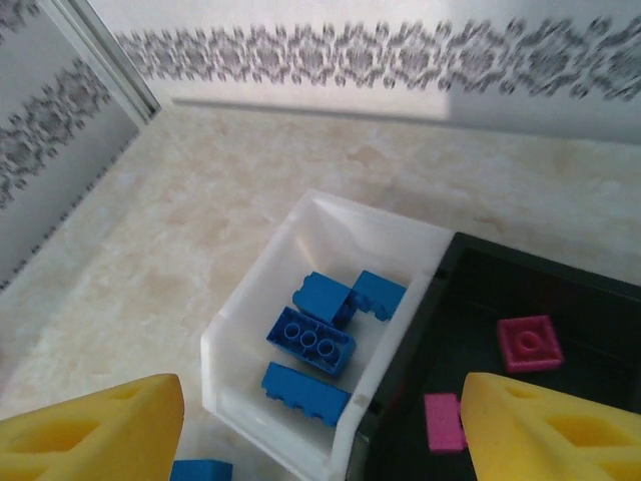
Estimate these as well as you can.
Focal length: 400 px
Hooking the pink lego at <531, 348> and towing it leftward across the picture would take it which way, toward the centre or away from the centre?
toward the centre

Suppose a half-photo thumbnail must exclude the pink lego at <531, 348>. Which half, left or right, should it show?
left

